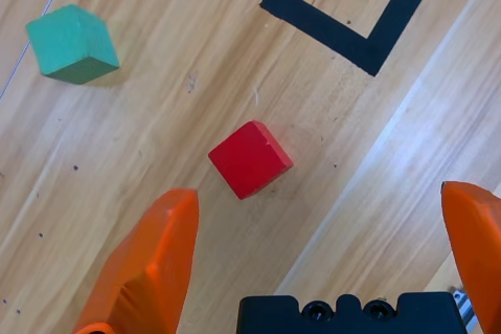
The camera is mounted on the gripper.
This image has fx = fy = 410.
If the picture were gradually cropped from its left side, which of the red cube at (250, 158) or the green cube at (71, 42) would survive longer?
The red cube.
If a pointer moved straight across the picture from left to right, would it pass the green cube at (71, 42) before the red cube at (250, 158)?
Yes.
